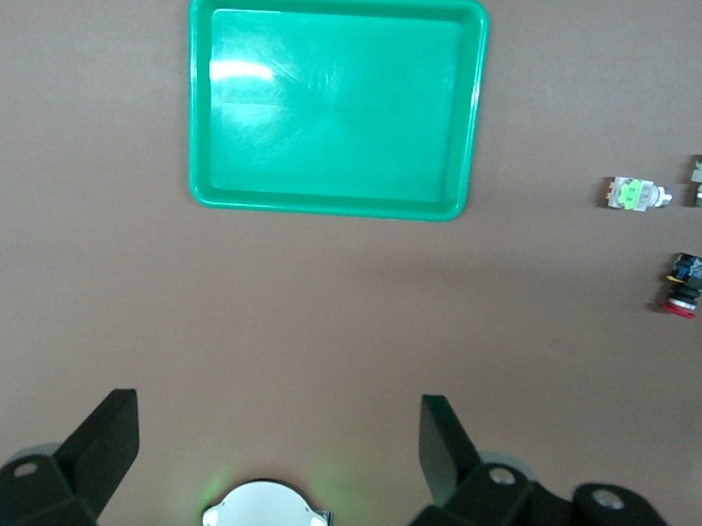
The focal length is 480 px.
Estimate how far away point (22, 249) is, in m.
0.63
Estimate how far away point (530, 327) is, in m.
0.64
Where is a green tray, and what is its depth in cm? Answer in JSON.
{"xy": [334, 99], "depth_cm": 57.8}
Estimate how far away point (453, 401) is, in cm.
67.2
